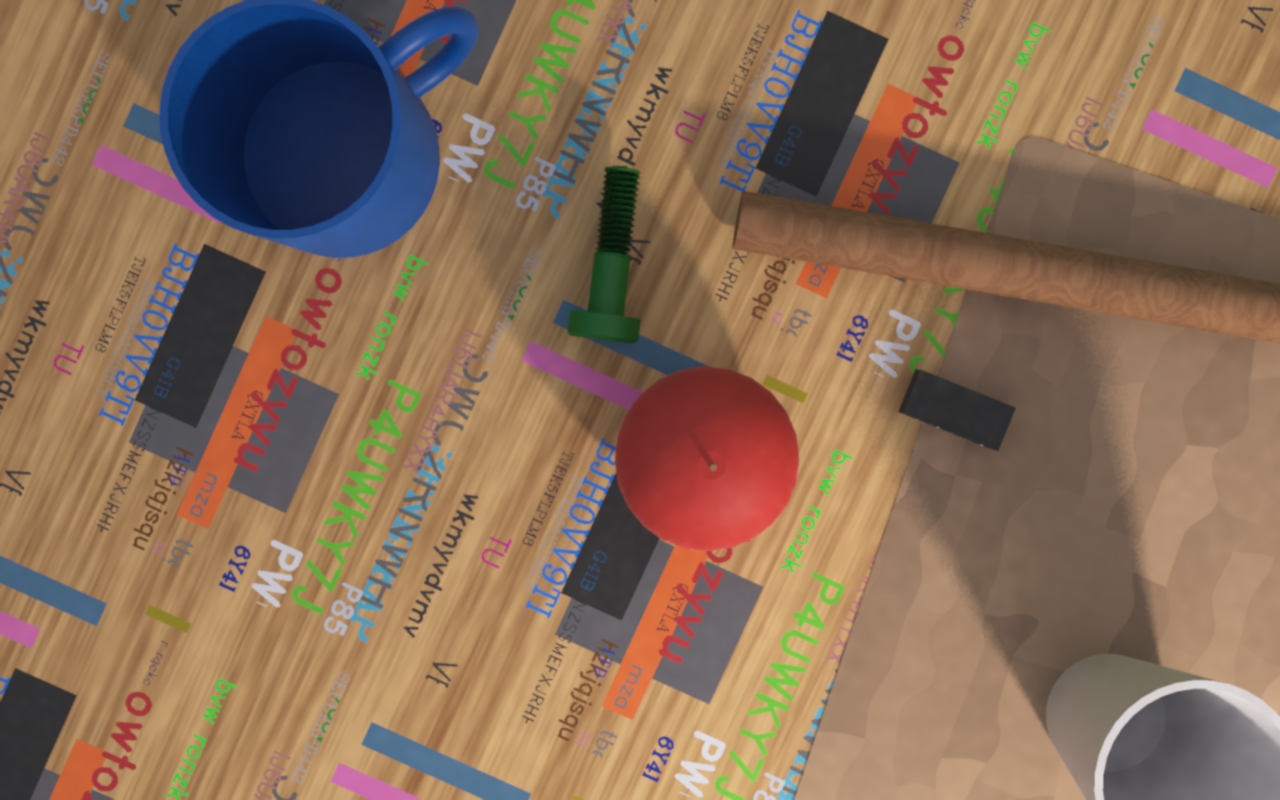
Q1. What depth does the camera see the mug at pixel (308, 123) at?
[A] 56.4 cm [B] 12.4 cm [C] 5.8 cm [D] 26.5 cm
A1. [A]

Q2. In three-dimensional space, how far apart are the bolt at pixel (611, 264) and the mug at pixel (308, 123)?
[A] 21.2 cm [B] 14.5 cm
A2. [B]

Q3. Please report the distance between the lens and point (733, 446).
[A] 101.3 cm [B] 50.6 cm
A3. [B]

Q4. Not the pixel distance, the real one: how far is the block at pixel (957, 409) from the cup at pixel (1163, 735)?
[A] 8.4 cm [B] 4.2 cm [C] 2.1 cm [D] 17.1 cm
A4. [D]

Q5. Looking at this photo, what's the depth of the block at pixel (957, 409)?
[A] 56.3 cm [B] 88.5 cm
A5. [A]

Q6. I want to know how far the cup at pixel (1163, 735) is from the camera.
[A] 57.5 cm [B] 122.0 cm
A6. [A]

